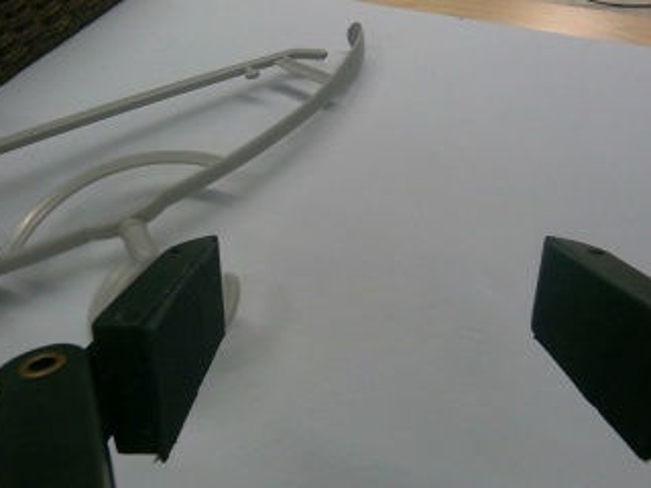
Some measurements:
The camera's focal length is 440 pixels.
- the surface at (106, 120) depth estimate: 316 millimeters.
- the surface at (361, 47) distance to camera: 346 millimeters.
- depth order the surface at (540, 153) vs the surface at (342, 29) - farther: The surface at (342, 29).
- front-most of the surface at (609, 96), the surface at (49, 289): The surface at (49, 289).
